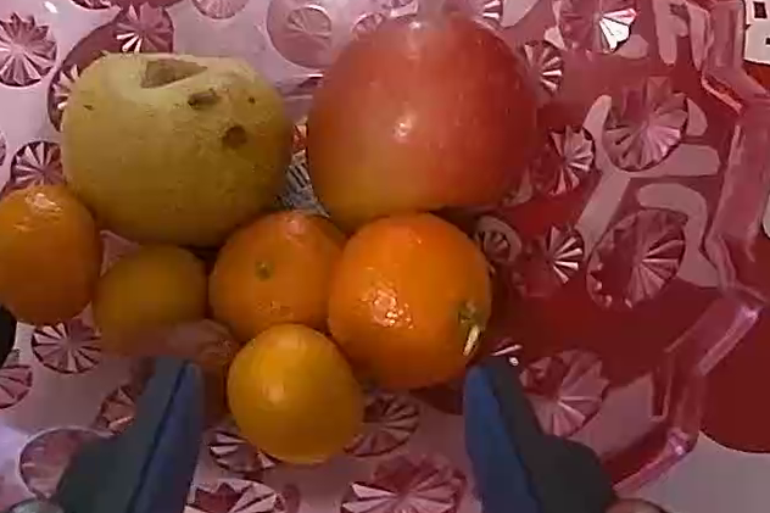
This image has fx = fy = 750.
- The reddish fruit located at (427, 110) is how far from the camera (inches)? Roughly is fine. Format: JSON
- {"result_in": 8}
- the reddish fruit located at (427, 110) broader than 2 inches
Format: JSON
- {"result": true}
